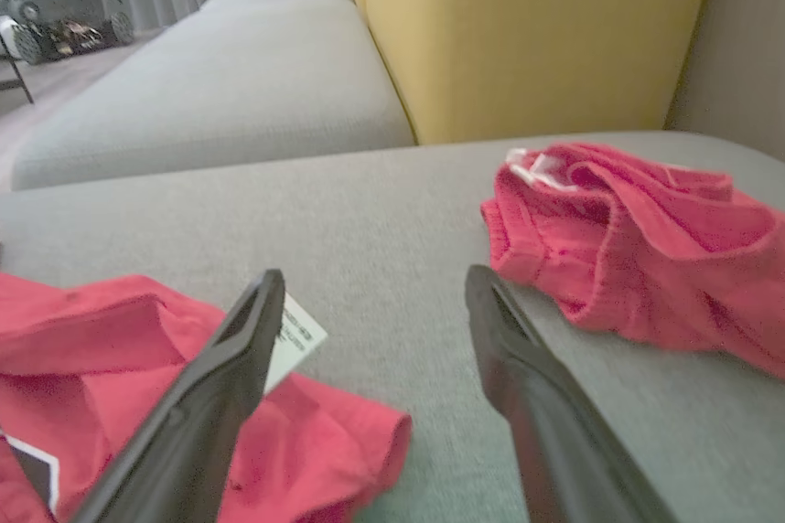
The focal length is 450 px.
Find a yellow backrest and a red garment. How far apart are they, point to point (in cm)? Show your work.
Yellow backrest: pixel (514, 0), depth ≈ 46.5 cm
Red garment: pixel (688, 263), depth ≈ 15.9 cm
Offset across the image ≈ 26.6 cm
Depth offset = 46.5 − 15.9 = 30.6 cm
Straight-line distance = √(offset across the image² + depth offset²) = √(26.6² + 30.6²) = 40.5 cm
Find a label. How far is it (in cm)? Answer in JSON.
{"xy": [294, 338], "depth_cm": 16.9}
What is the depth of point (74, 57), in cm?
279.7
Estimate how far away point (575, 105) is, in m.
0.533
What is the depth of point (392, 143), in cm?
62.8
